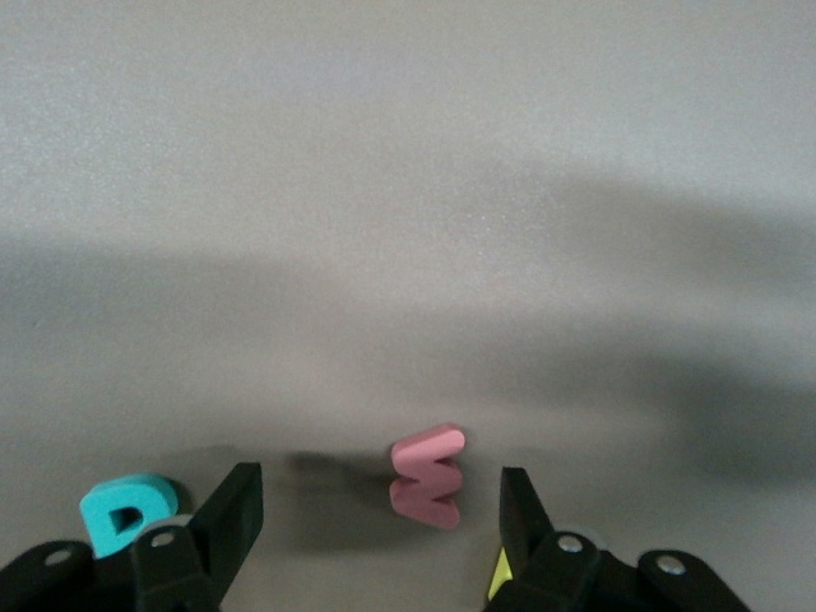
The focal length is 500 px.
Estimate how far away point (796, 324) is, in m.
0.189
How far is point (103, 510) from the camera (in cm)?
15.3
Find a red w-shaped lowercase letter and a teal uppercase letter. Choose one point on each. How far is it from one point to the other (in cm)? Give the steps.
Red w-shaped lowercase letter: pixel (430, 476), depth ≈ 16.7 cm
Teal uppercase letter: pixel (125, 511), depth ≈ 15.7 cm
Gap across the image ≈ 9.9 cm
Depth gap = 16.7 - 15.7 = 1.0 cm
Distance = sqrt(gap across the image^2 + depth gap^2) = sqrt(9.9^2 + 1.0^2) = 10.0 cm
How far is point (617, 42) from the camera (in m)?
0.166
